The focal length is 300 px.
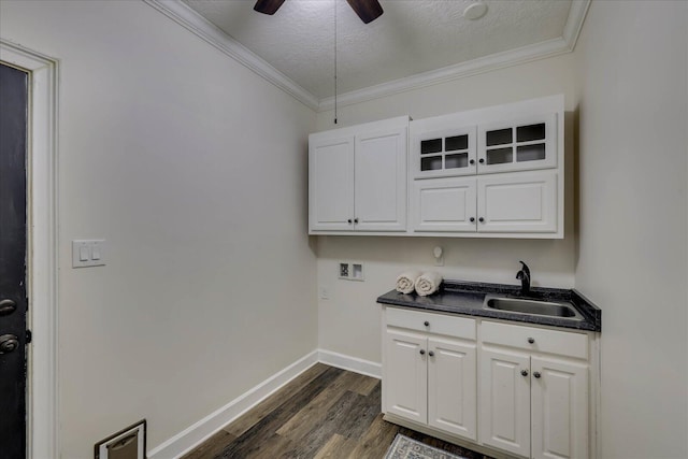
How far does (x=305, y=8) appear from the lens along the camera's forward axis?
178 centimetres

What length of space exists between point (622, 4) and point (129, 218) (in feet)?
7.81

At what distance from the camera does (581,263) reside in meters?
1.90

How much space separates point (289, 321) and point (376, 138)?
1.74m

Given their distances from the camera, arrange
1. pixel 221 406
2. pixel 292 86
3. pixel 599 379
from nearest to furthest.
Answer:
pixel 599 379, pixel 221 406, pixel 292 86

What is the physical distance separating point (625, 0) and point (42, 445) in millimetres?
2995

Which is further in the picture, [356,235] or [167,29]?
[356,235]

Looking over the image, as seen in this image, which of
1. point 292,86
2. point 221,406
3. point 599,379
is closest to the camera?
point 599,379

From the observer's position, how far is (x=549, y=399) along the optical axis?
1620 mm

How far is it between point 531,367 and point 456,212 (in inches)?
40.5

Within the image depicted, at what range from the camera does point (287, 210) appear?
2.65 m

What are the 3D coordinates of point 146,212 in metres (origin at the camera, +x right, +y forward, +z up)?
(-1.06, 1.62, 0.09)

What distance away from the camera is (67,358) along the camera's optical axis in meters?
1.33

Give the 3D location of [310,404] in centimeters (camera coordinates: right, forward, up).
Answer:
(-26, 231, -134)

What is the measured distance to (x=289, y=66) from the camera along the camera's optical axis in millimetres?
2420

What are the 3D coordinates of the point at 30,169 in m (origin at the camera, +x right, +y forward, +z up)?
(-1.30, 1.25, 0.25)

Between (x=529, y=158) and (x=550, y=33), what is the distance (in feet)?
2.83

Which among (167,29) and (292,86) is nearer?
(167,29)

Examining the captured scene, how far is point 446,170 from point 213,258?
1718mm

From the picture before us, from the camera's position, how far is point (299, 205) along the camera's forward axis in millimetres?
2805

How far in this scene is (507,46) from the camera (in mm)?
2168

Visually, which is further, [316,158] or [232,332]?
[316,158]

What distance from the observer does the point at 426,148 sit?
2266 millimetres
